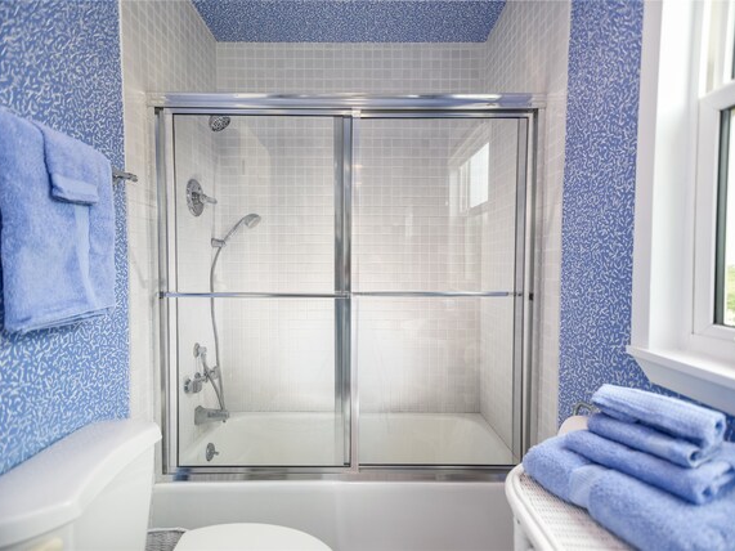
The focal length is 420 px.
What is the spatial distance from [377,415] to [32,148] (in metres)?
1.50

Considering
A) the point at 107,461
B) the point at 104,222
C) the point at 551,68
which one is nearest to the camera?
the point at 107,461

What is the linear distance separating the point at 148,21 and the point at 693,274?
2.05 metres

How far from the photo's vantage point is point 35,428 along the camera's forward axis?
42.1 inches

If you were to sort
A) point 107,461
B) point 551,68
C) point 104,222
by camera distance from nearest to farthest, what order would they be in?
point 107,461, point 104,222, point 551,68

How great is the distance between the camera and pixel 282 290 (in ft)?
5.86

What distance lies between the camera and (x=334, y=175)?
5.72 feet

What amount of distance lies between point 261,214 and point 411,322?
2.58 feet

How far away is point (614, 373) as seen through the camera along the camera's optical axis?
1.23 meters

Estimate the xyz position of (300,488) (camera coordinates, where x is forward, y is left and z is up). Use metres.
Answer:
(1.70, 0.27, -0.86)

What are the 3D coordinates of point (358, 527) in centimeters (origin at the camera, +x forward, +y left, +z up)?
(168, 4, -100)

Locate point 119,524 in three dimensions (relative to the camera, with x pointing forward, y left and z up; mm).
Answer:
(1034, 615, -616)

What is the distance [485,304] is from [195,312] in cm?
124

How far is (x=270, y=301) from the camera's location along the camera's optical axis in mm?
1809

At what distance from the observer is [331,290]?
1.77 meters

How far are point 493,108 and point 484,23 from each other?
2.99ft

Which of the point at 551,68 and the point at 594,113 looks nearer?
the point at 594,113

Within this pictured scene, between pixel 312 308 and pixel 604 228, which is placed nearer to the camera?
pixel 604 228

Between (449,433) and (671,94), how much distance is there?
4.76ft

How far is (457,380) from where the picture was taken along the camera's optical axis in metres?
1.87

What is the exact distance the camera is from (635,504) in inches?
26.4

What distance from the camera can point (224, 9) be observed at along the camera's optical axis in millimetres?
2148

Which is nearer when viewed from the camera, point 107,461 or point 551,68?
point 107,461
